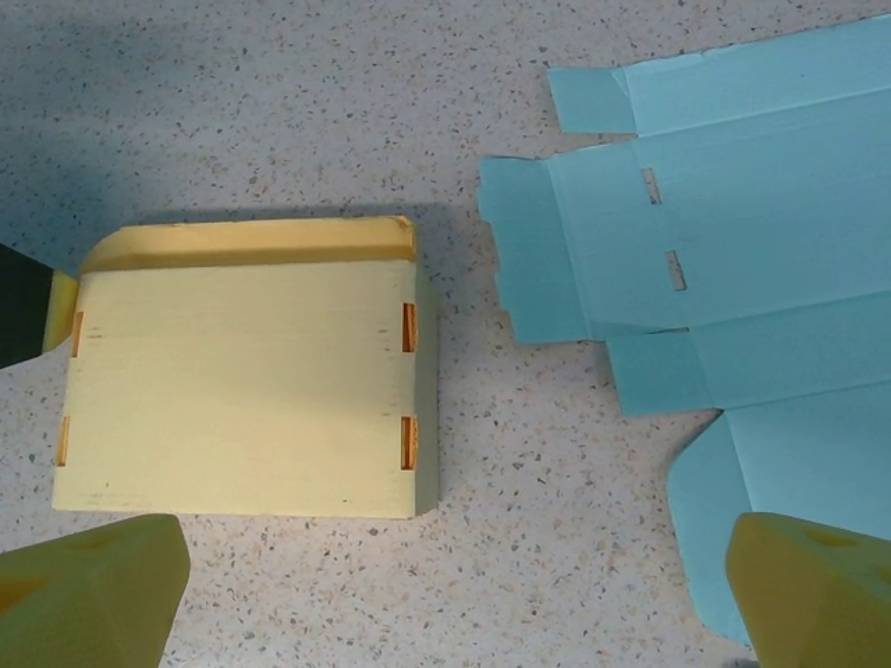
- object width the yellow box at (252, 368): 6.1in
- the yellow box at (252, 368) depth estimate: 8.8in
